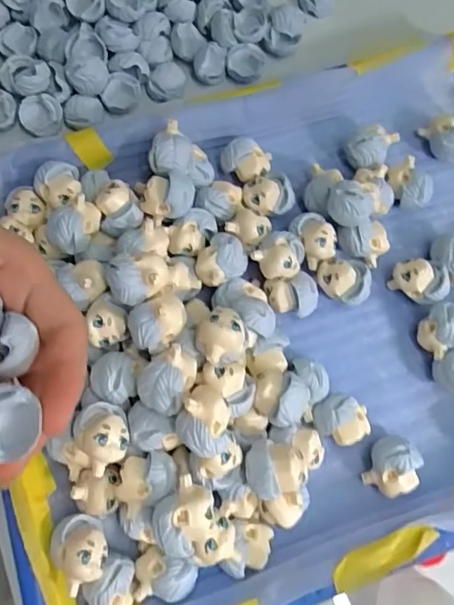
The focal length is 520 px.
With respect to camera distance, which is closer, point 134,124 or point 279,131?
point 134,124

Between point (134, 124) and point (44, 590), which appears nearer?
point (44, 590)

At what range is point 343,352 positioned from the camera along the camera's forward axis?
288mm

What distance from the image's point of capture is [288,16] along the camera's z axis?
0.306 meters

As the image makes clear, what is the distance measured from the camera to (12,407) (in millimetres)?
172

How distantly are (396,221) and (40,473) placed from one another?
23.2cm

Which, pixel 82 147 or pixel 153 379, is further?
pixel 82 147

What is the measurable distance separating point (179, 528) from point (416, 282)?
168mm

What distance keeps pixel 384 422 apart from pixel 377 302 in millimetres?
63

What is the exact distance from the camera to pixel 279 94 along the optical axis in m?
0.282

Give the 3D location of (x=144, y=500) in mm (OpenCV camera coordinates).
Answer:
(-37, 84, 236)

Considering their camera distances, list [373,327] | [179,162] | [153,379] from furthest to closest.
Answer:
[373,327] → [179,162] → [153,379]

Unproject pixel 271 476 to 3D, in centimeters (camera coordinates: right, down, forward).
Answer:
(1.9, 7.3, 23.7)

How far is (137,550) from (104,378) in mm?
87

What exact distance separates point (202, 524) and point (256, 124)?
0.675 ft

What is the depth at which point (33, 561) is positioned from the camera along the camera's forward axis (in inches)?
9.38

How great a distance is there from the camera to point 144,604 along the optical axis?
0.829 ft

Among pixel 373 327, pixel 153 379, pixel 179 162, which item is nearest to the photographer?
pixel 153 379

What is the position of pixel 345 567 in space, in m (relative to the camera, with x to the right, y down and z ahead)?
(0.051, 0.114, 0.248)

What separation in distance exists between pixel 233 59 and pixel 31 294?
20.3 cm

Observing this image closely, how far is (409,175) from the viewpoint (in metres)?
0.293

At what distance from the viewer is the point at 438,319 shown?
0.911ft

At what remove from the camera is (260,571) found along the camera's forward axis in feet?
0.840
